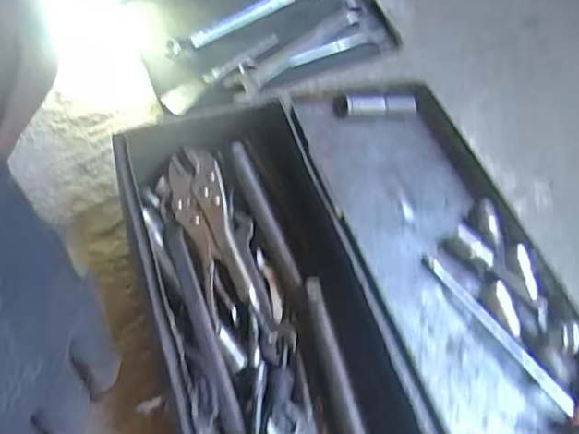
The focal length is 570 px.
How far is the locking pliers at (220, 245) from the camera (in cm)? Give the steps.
Edge pixels: (195, 148), (268, 335)
True span across the line of sight ≈ 17.8 cm
Apparent span = √((268 - 195)² + (335 - 148)²) = 201 px
Depth = focal length × true span / apparent span = 570 × 17.8 / 201 = 50.5 cm
